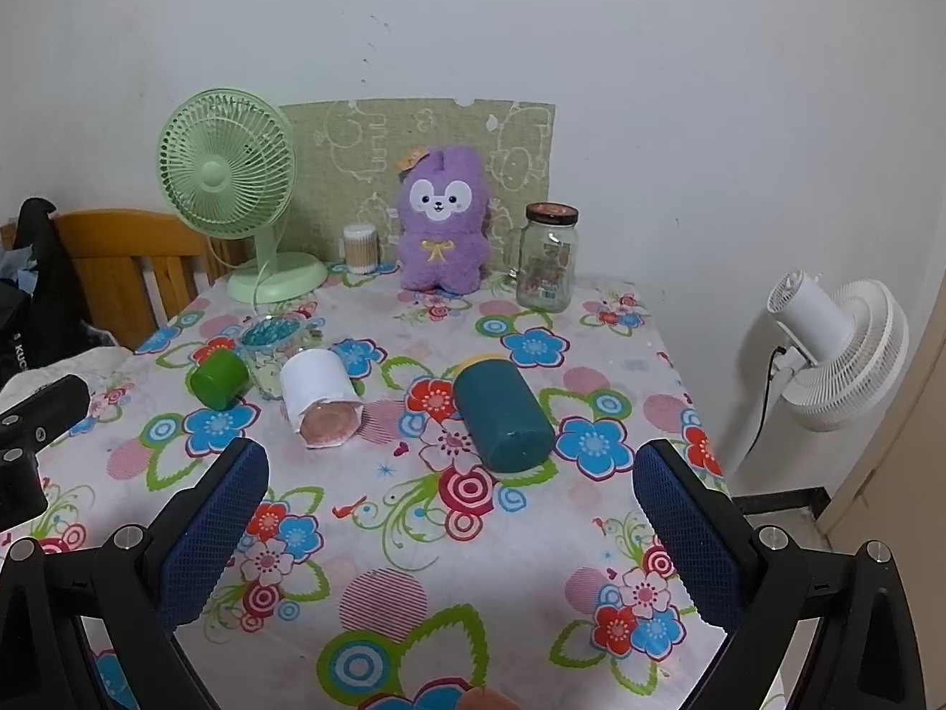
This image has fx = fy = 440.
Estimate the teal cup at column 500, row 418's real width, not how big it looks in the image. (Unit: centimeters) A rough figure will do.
7 cm

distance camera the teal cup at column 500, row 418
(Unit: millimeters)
353 mm

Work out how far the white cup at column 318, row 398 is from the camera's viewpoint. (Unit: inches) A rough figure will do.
14 in

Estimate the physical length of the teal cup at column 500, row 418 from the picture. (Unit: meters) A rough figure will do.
0.11 m

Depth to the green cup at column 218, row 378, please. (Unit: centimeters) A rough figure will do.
40 cm

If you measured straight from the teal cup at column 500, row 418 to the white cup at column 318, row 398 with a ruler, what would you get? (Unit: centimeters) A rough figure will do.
15 cm

